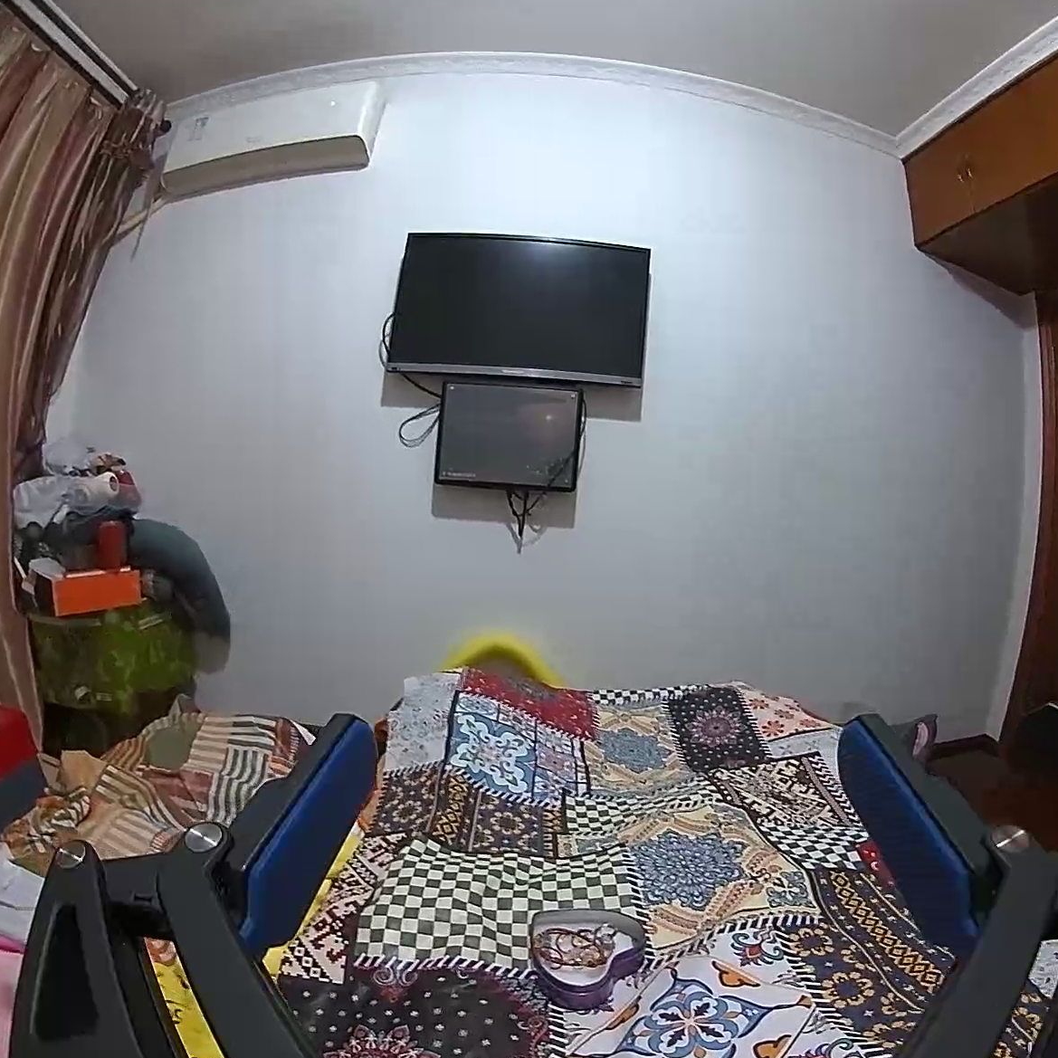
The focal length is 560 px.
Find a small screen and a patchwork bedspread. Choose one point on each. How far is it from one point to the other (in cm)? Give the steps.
Small screen: pixel (509, 436), depth ≈ 149.3 cm
Patchwork bedspread: pixel (698, 794), depth ≈ 67.7 cm
Difference in the image plane ≈ 75.7 cm
Depth difference = 149.3 − 67.7 = 81.6 cm
Straight-line distance = √(difference in the image plane² + depth difference²) = √(75.7² + 81.6²) = 111.3 cm
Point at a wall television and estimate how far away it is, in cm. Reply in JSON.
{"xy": [519, 309], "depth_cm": 144.7}
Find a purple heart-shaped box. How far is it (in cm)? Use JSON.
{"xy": [586, 958], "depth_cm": 37.4}
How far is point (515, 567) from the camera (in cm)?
161.7
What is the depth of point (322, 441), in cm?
147.7
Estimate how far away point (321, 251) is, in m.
1.388
